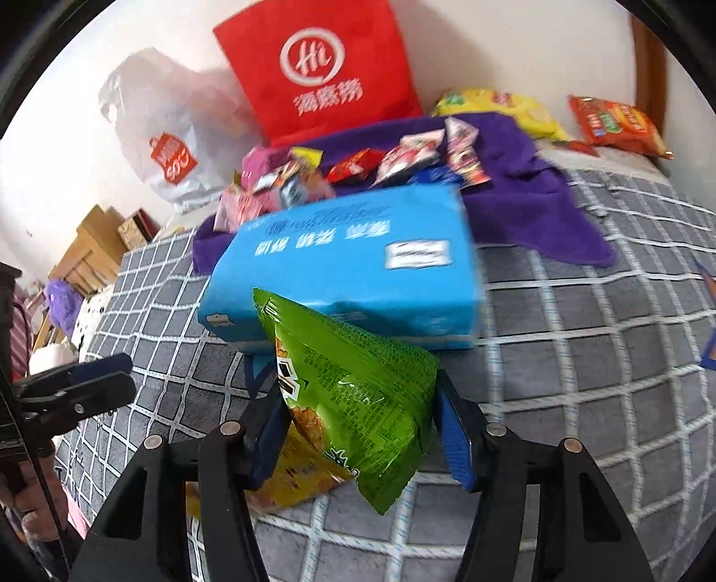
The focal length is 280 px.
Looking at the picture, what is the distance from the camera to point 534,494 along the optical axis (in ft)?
0.29

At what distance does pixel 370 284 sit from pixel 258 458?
8.1cm

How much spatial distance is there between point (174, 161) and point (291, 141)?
8.20 inches

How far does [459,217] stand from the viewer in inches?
4.96

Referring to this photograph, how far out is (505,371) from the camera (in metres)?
0.13

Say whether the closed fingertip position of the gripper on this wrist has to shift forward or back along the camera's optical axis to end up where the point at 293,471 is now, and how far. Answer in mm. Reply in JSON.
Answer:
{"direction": "back", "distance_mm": 22}

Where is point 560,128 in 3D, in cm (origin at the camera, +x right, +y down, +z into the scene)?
(26.6, -23.8, 24.1)

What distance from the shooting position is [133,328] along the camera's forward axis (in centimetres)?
25.7

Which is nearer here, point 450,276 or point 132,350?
point 450,276

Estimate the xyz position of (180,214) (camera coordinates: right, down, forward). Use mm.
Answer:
(-362, -178, 433)

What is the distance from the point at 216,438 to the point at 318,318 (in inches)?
2.08

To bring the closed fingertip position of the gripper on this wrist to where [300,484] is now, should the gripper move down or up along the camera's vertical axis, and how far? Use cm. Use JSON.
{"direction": "down", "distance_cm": 4.8}

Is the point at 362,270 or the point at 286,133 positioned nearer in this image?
the point at 362,270

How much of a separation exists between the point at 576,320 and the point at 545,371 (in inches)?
1.63

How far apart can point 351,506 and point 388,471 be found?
52 mm

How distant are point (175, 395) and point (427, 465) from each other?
196 millimetres

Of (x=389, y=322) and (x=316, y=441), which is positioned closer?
(x=316, y=441)

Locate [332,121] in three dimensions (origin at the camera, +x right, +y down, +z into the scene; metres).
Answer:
(-0.043, -0.252, 0.316)

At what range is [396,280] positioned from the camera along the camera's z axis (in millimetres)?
114

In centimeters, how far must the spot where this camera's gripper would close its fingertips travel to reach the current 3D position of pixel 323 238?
7.5

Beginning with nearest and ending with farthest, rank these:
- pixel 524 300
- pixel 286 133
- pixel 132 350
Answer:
1. pixel 524 300
2. pixel 132 350
3. pixel 286 133

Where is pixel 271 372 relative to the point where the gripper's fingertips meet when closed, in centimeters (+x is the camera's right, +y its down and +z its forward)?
(-6.1, 0.8, 4.0)

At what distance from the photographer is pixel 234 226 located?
0.25m

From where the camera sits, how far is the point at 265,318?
90 mm

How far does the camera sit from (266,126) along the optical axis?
0.33m

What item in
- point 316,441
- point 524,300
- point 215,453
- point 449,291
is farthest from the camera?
point 524,300

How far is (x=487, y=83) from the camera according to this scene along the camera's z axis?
0.997 ft
